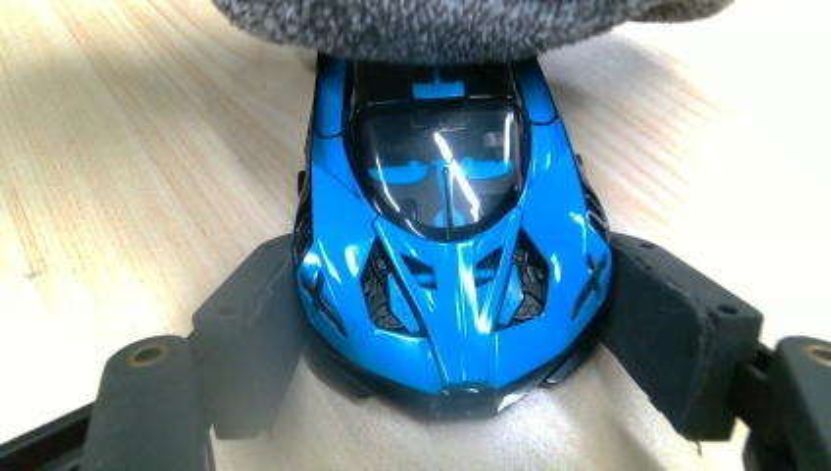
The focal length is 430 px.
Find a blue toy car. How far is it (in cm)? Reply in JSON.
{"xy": [453, 252], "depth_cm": 7.8}
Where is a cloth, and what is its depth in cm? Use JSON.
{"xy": [416, 32], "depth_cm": 8.9}
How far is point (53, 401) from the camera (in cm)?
9.6
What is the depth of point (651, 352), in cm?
7.2
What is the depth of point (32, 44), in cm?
16.2
